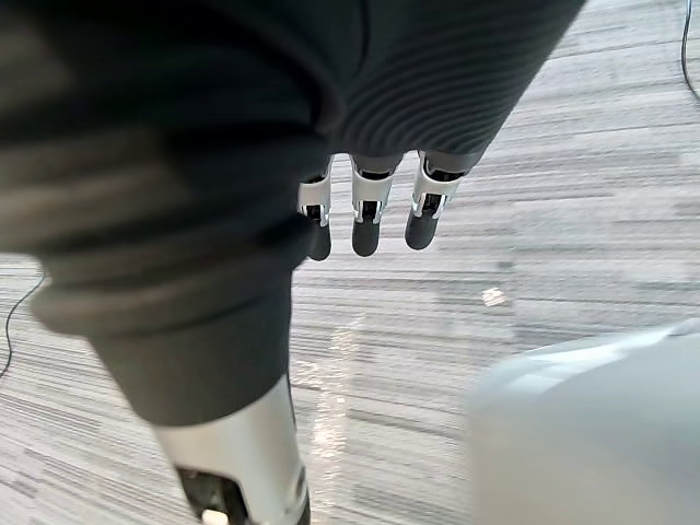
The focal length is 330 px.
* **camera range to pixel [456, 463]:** 46.0 centimeters
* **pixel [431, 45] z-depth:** 6.1 centimeters
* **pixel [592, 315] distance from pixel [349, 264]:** 37.3 centimeters
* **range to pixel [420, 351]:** 52.7 centimeters
